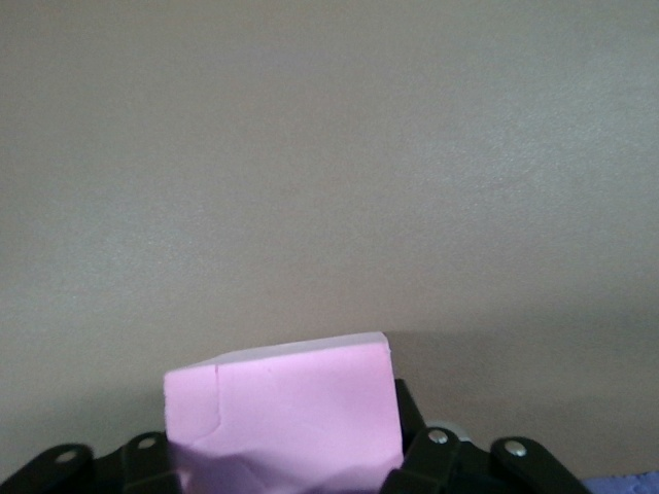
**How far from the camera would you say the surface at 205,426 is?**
It's about 0.112 meters away.

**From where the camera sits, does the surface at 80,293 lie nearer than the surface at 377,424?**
no

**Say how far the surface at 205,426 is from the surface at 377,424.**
About 0.049 meters, straight-line.

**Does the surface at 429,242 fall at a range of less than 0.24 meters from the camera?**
yes

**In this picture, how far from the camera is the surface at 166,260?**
Estimated at 0.186 meters.

